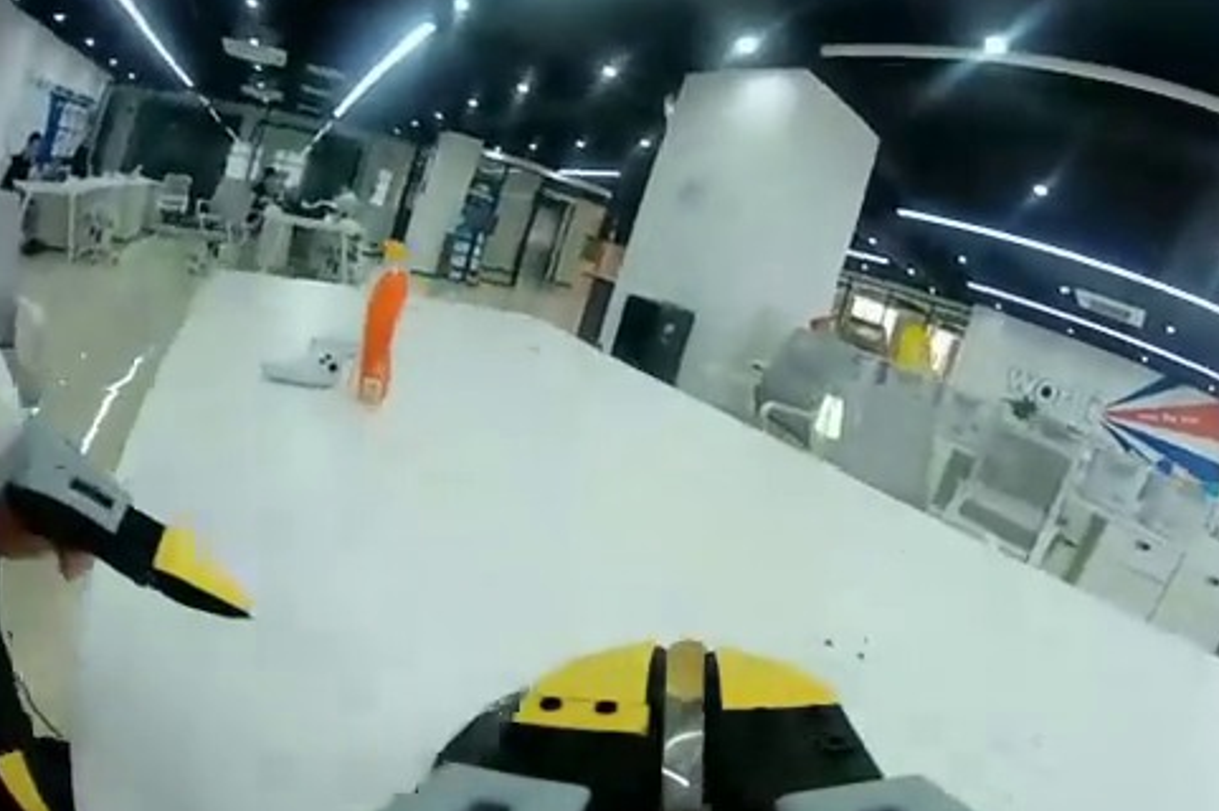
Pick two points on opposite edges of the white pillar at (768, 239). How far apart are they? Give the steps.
Actual size: about 141.8 cm
Opposite edges: (641, 200), (842, 262)
Size in pixels = sqrt((842 - 641)^2 + (262 - 200)^2) = 210 px
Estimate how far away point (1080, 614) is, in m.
0.635
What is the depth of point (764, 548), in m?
0.632
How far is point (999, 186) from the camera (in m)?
3.596
